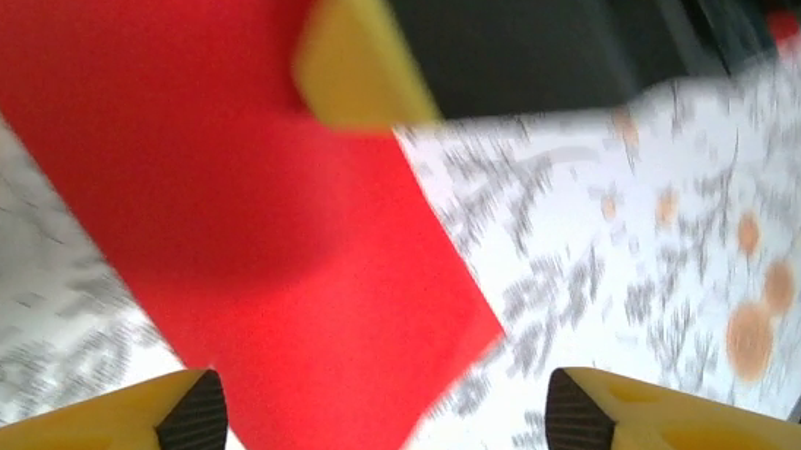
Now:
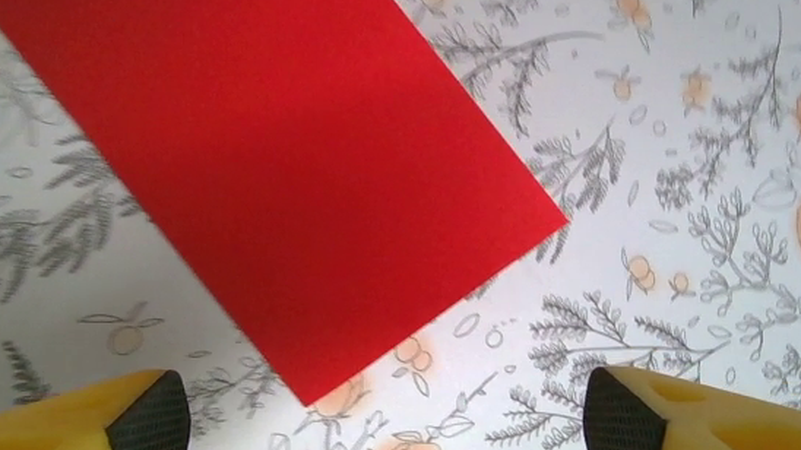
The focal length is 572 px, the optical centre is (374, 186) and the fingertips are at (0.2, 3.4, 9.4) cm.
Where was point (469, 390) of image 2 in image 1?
out of view
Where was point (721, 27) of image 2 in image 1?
[691, 146]
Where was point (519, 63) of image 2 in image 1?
[527, 183]
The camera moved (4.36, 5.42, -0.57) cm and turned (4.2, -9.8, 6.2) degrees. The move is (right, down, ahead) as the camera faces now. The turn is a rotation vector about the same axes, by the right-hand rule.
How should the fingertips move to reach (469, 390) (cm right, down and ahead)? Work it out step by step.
In image 1: out of view, so can't triangulate
Estimated depth ≈ 19.2 cm
Right of the camera = (x − centre x) × depth / focal length = (469 − 374) × 19.2 / 572 = 3.2 cm
Down from the camera = (y − centre y) × depth / focal length = (390 − 186) × 19.2 / 572 = 6.8 cm
From the fingertips = (right, down, depth) − fingertips = (3.2, 6.8, 19.2) − (0.2, 3.4, 9.4) = (3.0, 3.4, 9.8) cm
Between the fingers? no
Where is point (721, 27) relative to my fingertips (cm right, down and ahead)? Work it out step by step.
In image 1: (691, 146)
Lens distortion: small
Without the rotation = (691, 146) rotated by (-4.2, 9.8, -6.2) degrees = (827, 142)
Disparity in y = 142 − 27 = 115 px
Pixels from centre = 142 − 186 = -44 px
Depth = (focal length × move down − pixels from centre × move ahead) / disparity = (572 × 5.42 − (-44) × (-0.57)) / 115 = (3100.24 − 25.08) / 115 = 3075.16 / 115 = 26.7 cm
Right of the camera ≈ 16.4 cm
Down from the camera ≈ -7.6 cm
From the fingertips = (right, down, depth) − fingertips = (16.4, -7.6, 26.7) − (0.2, 3.4, 9.4) = (16.2, -11.0, 17.3) cm
Between the fingers? no
